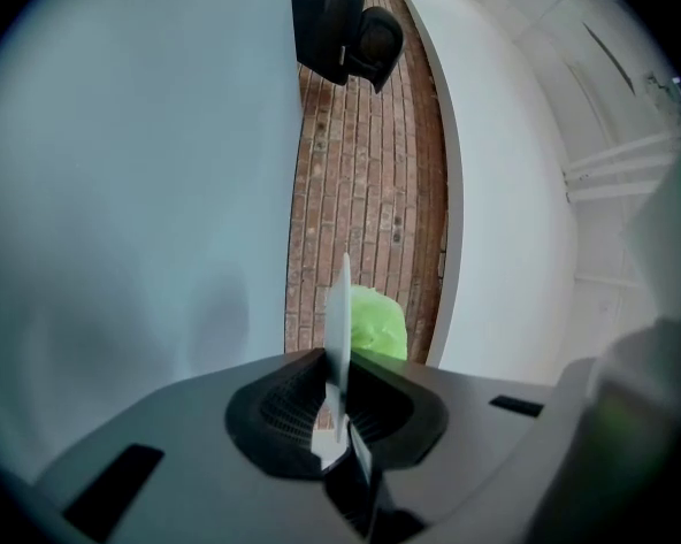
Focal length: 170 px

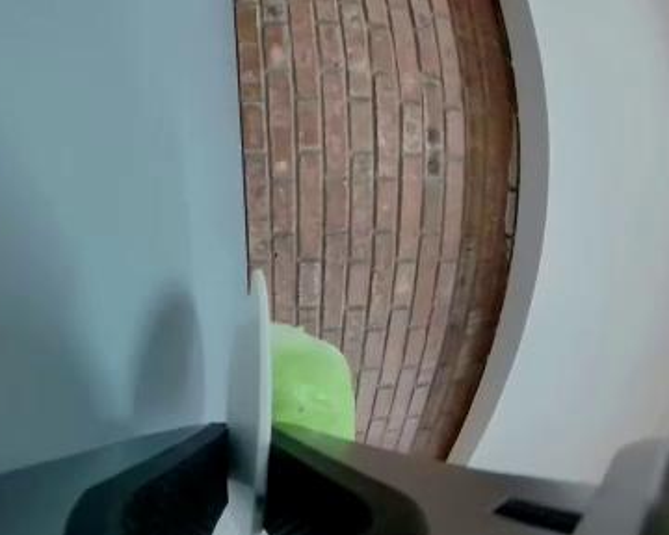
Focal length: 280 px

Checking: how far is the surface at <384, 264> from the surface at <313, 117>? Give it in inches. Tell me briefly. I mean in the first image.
I'd say 27.2 inches.
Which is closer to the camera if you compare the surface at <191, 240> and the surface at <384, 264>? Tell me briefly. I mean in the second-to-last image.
The surface at <191, 240>, by the look of it.
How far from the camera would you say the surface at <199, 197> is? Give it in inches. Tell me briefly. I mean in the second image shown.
Close to 9.6 inches.
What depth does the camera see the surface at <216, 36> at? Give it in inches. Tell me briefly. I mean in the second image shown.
12.5 inches from the camera.
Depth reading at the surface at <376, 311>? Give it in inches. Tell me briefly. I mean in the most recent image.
Maybe 27.7 inches.
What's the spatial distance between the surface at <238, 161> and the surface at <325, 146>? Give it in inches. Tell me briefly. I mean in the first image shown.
My estimate is 21.3 inches.
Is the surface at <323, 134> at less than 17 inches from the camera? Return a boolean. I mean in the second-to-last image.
False
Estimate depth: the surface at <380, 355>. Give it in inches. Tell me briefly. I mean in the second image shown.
The surface at <380, 355> sits about 29.0 inches away.
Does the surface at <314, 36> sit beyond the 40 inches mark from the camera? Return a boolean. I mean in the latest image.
False
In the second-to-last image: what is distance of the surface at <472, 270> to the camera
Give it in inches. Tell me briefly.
Approximately 23.8 inches.
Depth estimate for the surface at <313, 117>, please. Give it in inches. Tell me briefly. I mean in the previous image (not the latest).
It's 22.6 inches away.
